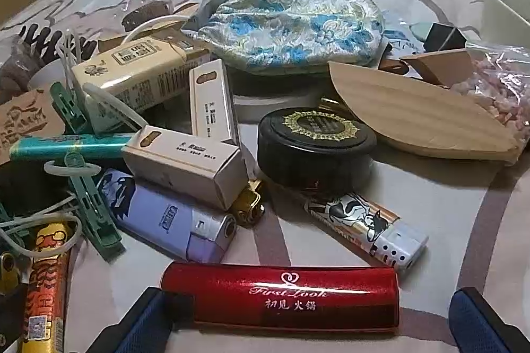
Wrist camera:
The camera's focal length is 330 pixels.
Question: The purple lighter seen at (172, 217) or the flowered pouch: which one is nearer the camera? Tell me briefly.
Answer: the purple lighter

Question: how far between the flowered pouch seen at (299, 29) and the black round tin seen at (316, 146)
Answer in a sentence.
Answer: My estimate is 0.090 metres.

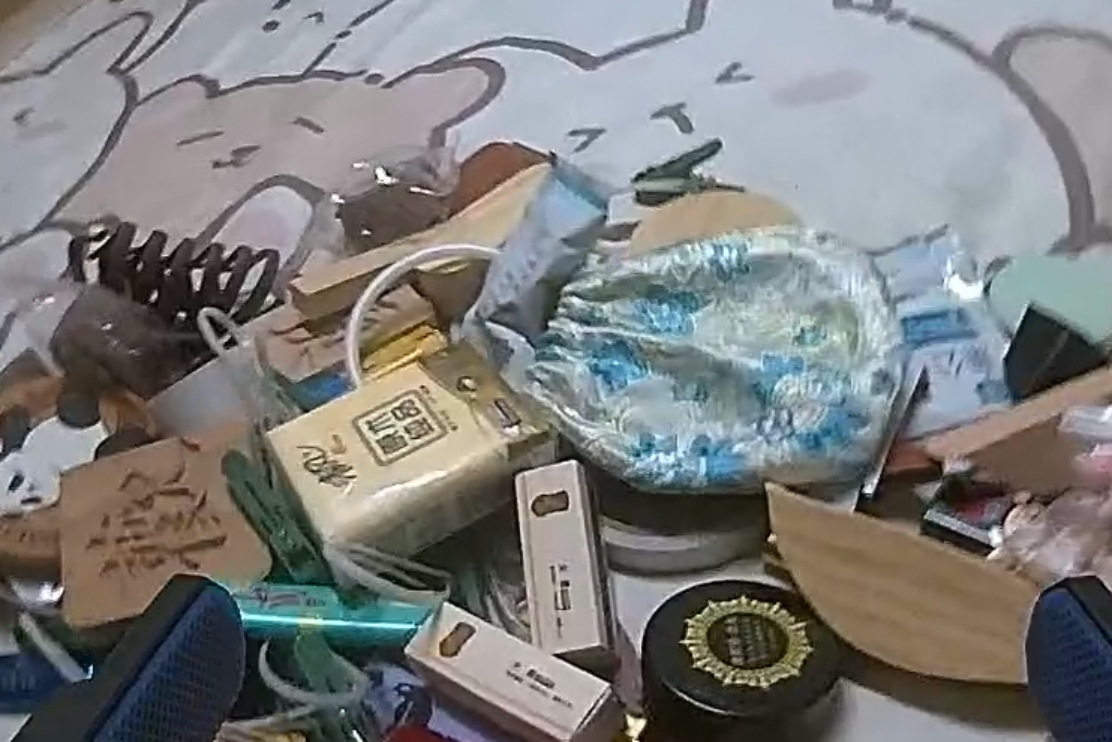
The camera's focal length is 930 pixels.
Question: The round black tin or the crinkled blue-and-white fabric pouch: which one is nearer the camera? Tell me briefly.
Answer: the round black tin

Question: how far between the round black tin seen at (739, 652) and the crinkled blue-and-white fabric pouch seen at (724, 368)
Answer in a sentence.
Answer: My estimate is 0.083 metres.

